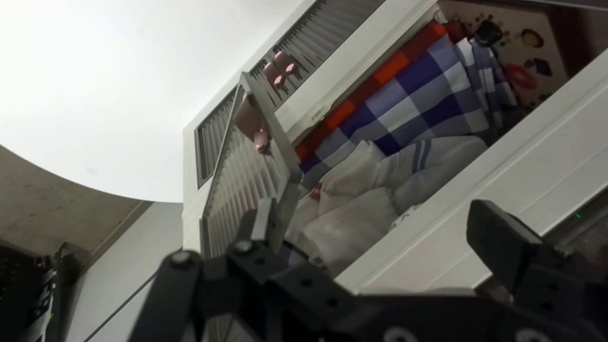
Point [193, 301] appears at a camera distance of 3.7 in.
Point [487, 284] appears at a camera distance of 7.9 in.
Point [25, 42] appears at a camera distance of 21.8 in.
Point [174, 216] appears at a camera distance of 49.1 in.
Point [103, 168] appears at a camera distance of 27.4 in.
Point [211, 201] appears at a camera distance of 15.8 in.
